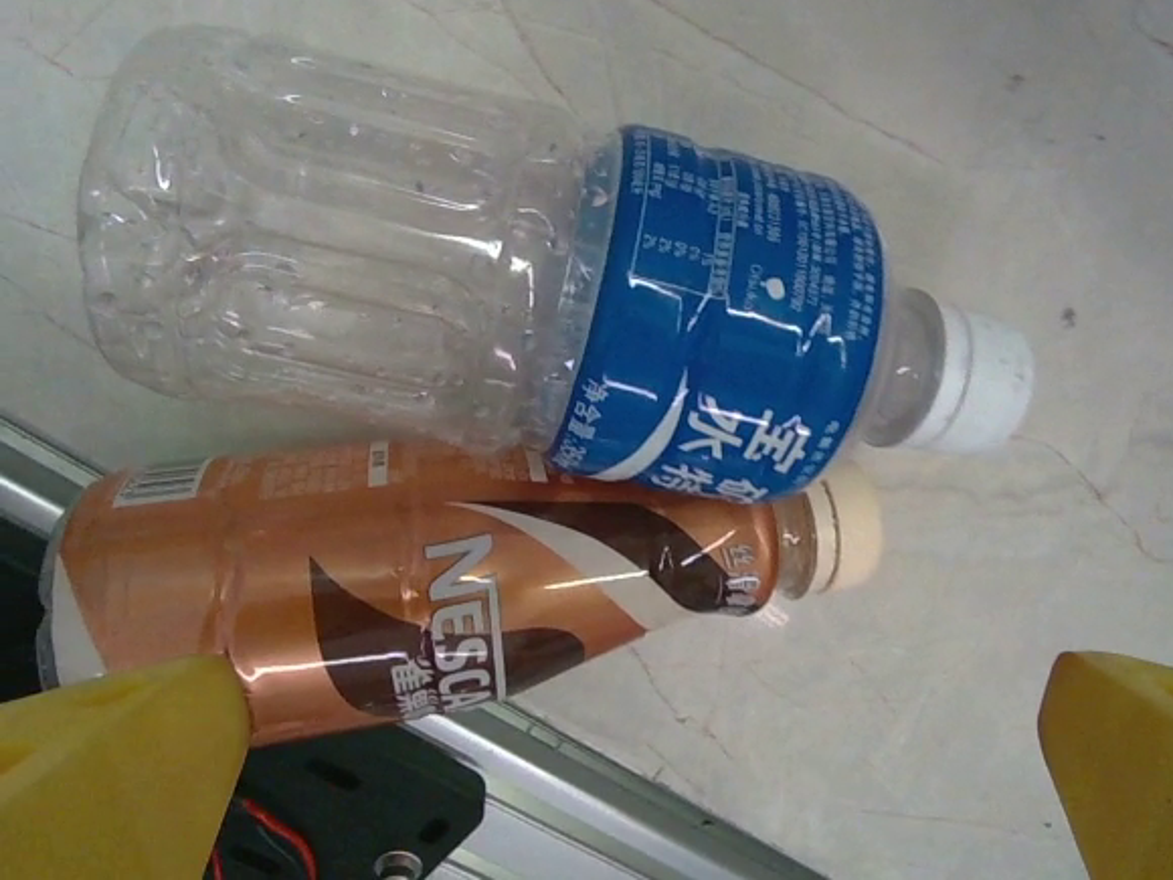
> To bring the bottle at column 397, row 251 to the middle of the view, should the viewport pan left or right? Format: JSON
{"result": "left"}
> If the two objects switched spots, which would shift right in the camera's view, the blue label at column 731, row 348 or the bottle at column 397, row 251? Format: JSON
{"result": "the bottle"}
